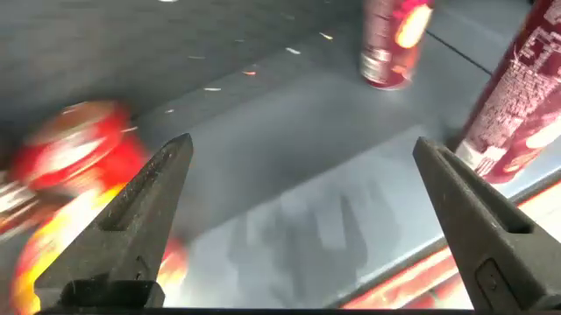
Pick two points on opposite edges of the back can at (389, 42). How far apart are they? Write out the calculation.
Physical size ≈ 6.5 cm
Endpoints: (363, 41), (419, 45)
Size in pixels = √((419 - 363)² + (45 - 41)²) = 56 px
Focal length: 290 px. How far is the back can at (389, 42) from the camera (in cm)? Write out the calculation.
Depth = focal length × physical size / size in pixels = 290 × 6.5 / 56 = 33.7 cm
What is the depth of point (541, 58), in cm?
18.5
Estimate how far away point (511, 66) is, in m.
0.206
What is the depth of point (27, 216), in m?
0.345
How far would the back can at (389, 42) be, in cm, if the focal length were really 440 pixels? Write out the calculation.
Depth = focal length × physical size / size in pixels = 440 × 6.5 / 56 = 51.1 cm
